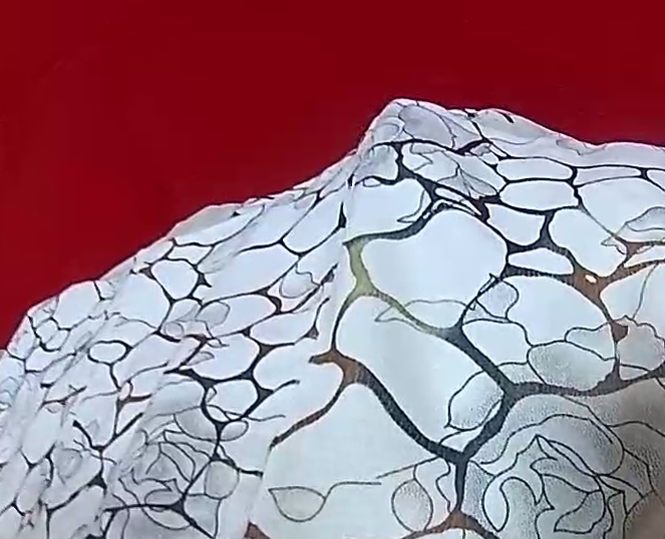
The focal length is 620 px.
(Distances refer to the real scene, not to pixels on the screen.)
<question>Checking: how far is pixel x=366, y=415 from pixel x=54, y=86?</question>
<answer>46.9 centimetres</answer>
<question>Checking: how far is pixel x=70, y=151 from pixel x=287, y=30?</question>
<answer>22.5 centimetres</answer>
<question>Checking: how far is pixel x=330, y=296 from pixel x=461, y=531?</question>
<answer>8.0 centimetres</answer>
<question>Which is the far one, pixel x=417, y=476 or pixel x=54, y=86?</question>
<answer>pixel x=54, y=86</answer>
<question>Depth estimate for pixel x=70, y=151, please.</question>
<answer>47.8 centimetres</answer>
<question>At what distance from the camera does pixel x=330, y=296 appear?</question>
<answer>17.7 centimetres</answer>
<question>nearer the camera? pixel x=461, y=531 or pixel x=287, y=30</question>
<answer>pixel x=461, y=531</answer>
